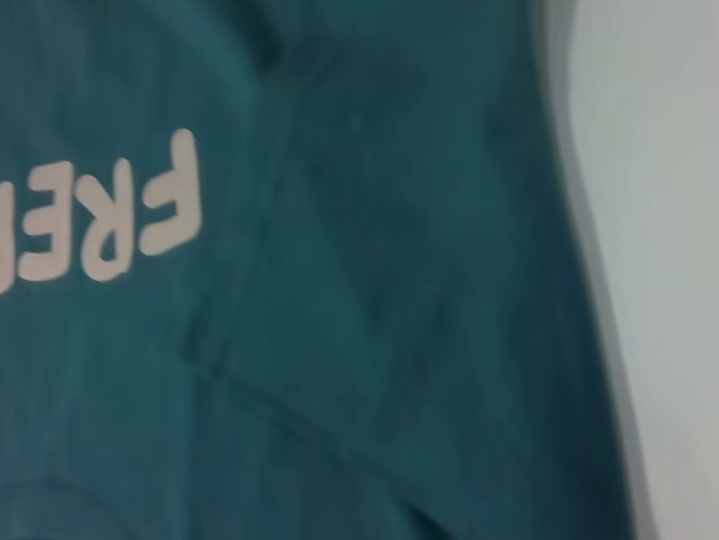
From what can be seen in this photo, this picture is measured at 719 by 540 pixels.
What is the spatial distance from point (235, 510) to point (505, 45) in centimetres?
18.0

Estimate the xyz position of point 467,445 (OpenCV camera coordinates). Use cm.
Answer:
(3.2, 5.1, 26.5)

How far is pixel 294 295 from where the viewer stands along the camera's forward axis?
314mm

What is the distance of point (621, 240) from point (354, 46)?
0.120 m

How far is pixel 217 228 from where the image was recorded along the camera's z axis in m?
0.341

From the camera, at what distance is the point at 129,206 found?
37.2 cm

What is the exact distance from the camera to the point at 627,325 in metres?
0.252

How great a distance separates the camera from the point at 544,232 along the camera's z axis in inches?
10.39

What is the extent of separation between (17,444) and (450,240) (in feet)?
0.730

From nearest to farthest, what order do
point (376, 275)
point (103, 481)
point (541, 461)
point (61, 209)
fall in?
1. point (541, 461)
2. point (376, 275)
3. point (103, 481)
4. point (61, 209)

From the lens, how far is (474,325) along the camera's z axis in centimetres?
27.1

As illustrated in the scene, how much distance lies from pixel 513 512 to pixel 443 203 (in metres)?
0.096

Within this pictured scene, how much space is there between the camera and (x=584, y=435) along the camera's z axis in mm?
249

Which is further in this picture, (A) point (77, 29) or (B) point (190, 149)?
(A) point (77, 29)

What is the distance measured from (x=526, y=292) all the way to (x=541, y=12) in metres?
0.089

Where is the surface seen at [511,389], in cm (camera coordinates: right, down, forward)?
(4.4, 3.4, 26.1)

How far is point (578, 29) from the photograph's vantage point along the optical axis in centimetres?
27.4

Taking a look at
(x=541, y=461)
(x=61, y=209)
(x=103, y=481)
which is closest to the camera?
(x=541, y=461)

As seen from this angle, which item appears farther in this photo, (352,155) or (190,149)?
(190,149)

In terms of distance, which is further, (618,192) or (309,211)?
(309,211)

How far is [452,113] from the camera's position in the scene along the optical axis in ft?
0.947

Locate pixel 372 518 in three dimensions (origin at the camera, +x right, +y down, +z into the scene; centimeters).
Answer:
(0.4, 7.7, 28.2)

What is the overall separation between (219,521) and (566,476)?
0.426 ft
